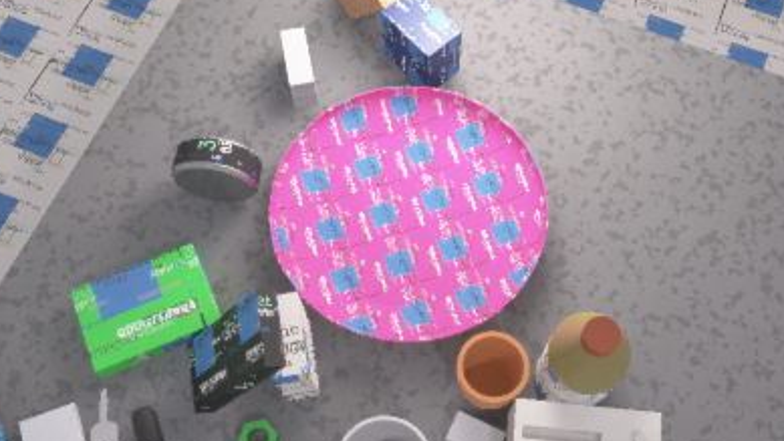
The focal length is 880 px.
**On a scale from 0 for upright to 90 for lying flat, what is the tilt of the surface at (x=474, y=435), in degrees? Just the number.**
89

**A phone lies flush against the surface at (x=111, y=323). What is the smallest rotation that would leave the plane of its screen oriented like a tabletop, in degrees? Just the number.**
0

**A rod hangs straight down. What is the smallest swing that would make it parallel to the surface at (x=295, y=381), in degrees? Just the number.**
2

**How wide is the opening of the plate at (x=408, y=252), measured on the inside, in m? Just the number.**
0.273

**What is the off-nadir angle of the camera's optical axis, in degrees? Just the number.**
23

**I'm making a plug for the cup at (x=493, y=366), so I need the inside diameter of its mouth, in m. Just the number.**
0.054

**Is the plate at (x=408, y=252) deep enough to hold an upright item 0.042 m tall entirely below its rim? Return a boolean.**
False

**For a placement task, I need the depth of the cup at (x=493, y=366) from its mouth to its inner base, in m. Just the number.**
0.072

